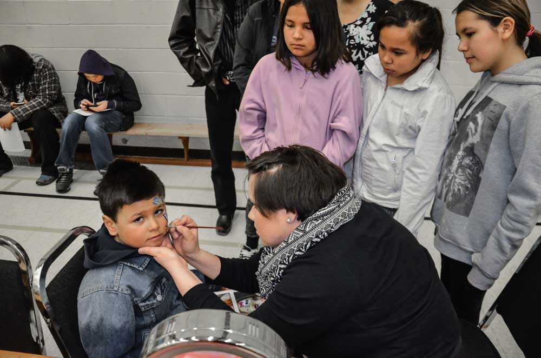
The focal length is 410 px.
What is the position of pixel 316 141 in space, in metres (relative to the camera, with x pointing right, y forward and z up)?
(0.20, 1.77, 0.16)

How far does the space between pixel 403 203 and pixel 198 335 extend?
1340 mm

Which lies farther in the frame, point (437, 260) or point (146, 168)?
point (437, 260)

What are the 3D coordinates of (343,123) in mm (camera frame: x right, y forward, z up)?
(299, 1681, 228)

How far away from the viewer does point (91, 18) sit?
3537mm

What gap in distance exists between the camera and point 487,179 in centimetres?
134

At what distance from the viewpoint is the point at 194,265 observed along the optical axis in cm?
136

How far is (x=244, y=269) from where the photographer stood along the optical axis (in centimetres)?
140

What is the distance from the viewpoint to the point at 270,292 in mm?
1210

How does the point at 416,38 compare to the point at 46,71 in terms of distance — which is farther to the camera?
the point at 46,71

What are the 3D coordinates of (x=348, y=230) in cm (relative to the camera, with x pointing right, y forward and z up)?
(19, 101, -13)

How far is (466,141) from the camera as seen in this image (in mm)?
1416

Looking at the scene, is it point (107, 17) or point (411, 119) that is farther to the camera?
point (107, 17)

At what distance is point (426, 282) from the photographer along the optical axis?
104 cm

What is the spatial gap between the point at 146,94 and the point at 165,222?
272cm

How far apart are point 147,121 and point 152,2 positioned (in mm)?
1054

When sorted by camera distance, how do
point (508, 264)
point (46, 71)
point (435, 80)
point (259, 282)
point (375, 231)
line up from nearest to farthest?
point (375, 231) → point (259, 282) → point (435, 80) → point (508, 264) → point (46, 71)

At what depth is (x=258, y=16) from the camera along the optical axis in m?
1.92

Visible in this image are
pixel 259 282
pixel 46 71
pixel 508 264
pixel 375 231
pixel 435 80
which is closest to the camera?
pixel 375 231

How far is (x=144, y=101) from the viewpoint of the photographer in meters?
3.79

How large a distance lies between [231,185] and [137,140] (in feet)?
5.44

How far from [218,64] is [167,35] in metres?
1.53

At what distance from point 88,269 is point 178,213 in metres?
1.74
